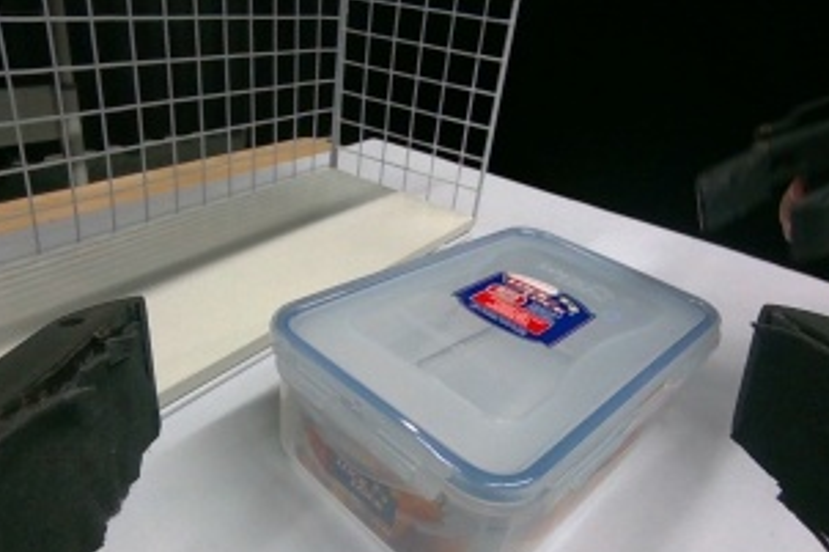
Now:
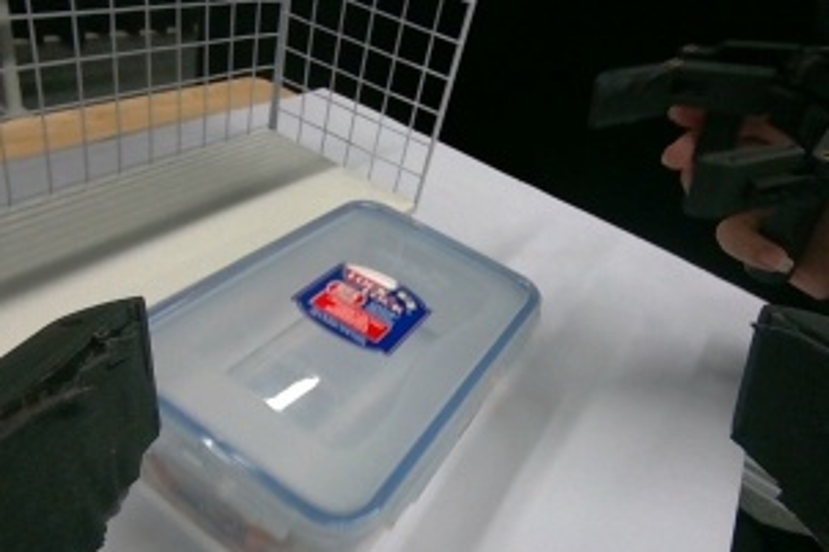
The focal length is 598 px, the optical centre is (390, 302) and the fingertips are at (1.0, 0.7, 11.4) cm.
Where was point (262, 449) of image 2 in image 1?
[418, 410]
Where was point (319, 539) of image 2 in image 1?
[473, 507]
